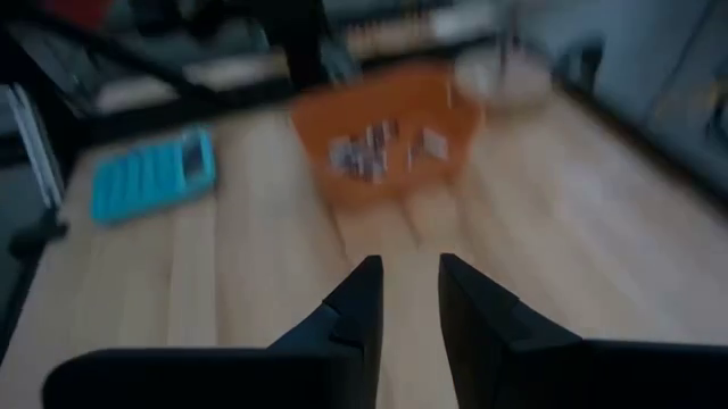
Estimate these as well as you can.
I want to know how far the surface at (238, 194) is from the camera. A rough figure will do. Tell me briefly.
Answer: About 18 inches from the camera.
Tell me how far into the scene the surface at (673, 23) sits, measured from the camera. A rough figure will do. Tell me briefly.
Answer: Roughly 87 inches from the viewpoint.
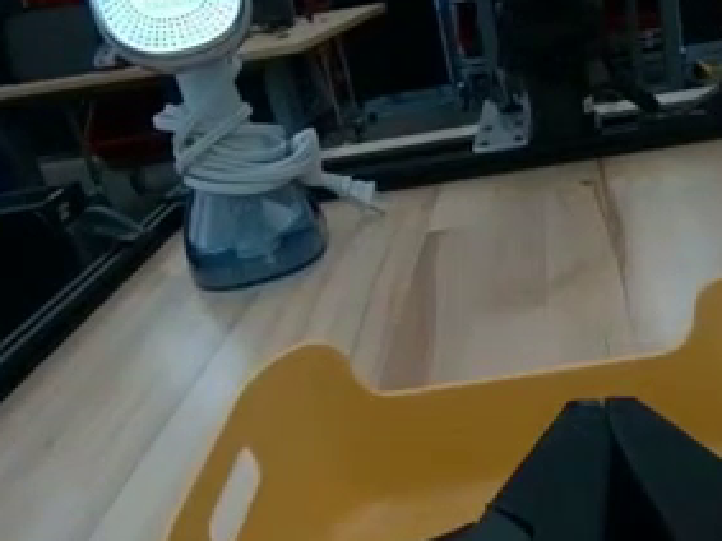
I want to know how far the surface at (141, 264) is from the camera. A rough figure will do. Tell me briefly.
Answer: About 29 inches from the camera.
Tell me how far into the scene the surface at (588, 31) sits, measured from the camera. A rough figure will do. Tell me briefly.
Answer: Roughly 26 inches from the viewpoint.
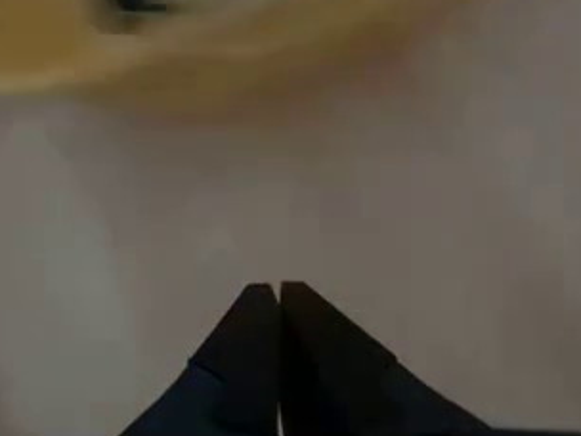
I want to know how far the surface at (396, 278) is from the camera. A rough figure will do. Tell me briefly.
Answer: About 6 inches from the camera.
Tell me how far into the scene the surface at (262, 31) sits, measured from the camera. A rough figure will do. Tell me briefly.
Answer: Roughly 6 inches from the viewpoint.
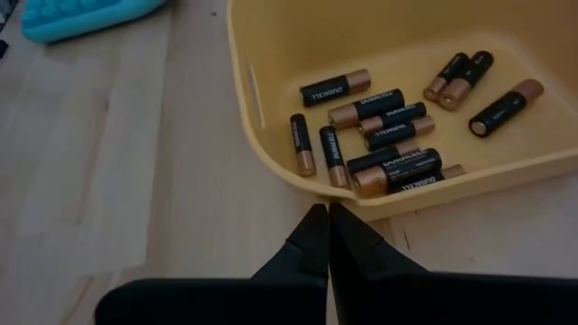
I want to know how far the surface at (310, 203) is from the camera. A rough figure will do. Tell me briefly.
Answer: About 7 inches from the camera.
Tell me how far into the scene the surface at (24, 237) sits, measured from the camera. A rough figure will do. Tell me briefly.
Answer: Roughly 7 inches from the viewpoint.
